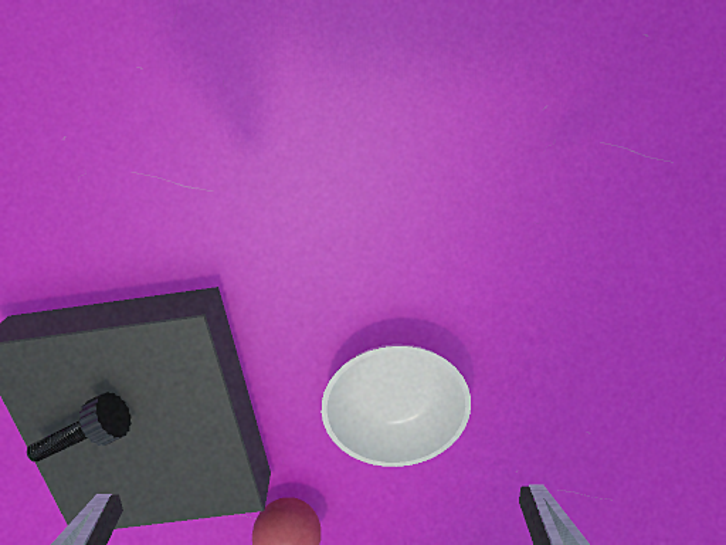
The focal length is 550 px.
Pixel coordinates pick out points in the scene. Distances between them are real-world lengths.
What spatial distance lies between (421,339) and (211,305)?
0.380ft

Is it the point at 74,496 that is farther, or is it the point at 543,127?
the point at 74,496

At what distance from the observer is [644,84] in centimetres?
25.4

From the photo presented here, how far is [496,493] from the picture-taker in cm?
36.1

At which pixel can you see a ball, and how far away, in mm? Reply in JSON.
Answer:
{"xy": [287, 524], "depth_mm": 326}

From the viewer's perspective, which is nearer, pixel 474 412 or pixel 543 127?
pixel 543 127

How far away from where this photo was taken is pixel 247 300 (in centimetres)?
29.7

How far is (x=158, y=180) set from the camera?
0.269m

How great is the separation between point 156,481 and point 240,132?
0.650 feet

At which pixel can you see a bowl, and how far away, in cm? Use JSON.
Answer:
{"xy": [396, 405], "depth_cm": 32.4}

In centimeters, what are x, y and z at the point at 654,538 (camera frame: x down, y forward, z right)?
(18.4, 38.2, 20.2)

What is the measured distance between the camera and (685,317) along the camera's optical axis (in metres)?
0.307

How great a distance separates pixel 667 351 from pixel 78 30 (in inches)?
13.50

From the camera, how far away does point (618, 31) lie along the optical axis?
245 millimetres

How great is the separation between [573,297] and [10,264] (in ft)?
0.978

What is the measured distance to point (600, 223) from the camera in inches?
11.13

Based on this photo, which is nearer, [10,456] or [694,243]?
[694,243]

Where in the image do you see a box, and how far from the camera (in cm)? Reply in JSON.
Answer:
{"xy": [166, 399], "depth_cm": 28.5}

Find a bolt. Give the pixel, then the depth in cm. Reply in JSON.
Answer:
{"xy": [94, 425], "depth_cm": 26.3}

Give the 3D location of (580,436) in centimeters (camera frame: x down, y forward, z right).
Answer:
(10.2, 34.2, 13.5)

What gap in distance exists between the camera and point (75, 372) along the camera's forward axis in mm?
277
